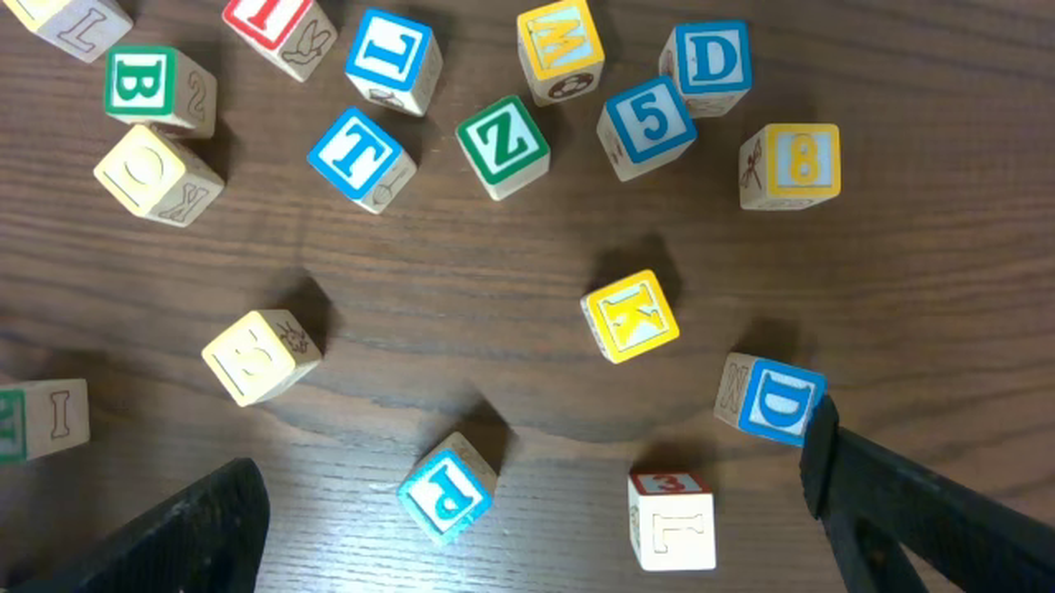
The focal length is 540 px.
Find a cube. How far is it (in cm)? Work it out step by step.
Pixel: (647, 129)
Endpoints: (604, 146), (685, 110)
Apparent size = √((685 - 604)² + (146 - 110)²) = 89 px
Real size ≈ 3.7 cm
Depth = focal length · real size / apparent size = 540 · 3.7 / 89 = 22.4 cm
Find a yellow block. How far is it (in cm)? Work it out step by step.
Pixel: (623, 307)
Endpoints: (593, 333), (665, 301)
Apparent size = √((665 - 593)² + (333 - 301)²) = 79 px
Real size ≈ 3.2 cm
Depth = focal length · real size / apparent size = 540 · 3.2 / 79 = 21.9 cm
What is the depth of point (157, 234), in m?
0.25
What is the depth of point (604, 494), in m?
0.24
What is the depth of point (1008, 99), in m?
0.25
